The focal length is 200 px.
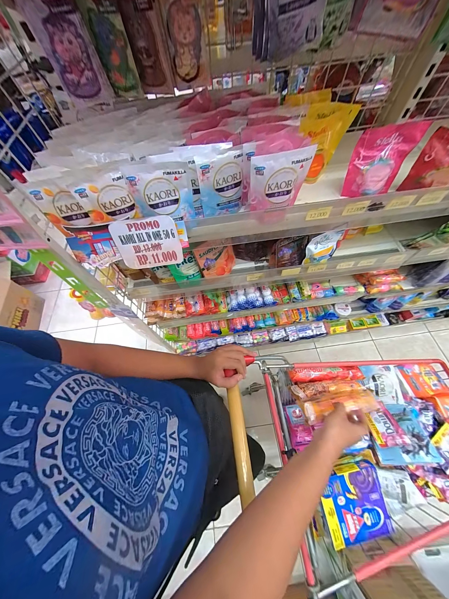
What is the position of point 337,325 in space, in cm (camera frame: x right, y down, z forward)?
(74.9, 17.5, 130.6)

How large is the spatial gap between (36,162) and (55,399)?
472 millimetres

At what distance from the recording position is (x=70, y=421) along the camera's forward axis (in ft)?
0.654

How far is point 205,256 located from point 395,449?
689mm

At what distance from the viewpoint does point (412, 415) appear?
1.801 feet

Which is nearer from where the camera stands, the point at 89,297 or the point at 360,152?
the point at 360,152

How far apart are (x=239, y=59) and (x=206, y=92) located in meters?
0.192

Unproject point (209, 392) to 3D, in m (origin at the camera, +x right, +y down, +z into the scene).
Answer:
(-0.034, 0.207, 0.439)

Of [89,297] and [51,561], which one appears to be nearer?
[51,561]

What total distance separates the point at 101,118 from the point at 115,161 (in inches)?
8.63

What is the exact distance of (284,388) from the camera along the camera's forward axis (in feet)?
1.885

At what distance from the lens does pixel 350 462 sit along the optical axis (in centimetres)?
46.7

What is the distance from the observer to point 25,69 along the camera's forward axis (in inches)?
16.97

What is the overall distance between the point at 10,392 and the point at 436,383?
3.158 feet

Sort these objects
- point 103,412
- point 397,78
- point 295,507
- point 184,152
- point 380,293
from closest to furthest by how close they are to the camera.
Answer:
point 103,412
point 295,507
point 184,152
point 397,78
point 380,293

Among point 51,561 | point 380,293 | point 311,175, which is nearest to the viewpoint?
point 51,561

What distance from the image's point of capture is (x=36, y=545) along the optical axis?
0.129 metres

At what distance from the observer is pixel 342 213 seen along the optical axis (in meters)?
0.439

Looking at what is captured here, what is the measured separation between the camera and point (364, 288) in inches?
33.74

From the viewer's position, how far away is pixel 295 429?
0.476m

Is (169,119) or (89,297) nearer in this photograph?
(169,119)

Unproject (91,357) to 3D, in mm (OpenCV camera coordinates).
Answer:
(-264, 115, 393)

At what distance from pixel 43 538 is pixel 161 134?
0.565m
